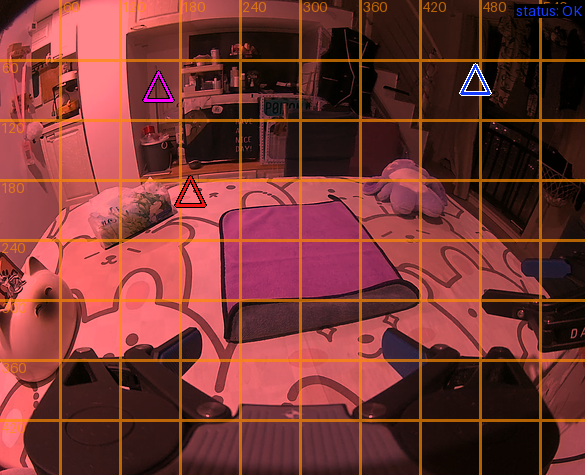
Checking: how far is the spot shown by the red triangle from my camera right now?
65.8 cm
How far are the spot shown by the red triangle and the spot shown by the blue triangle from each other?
310.5 cm
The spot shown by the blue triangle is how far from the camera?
188.0 cm
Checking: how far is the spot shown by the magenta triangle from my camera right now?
181.6 cm
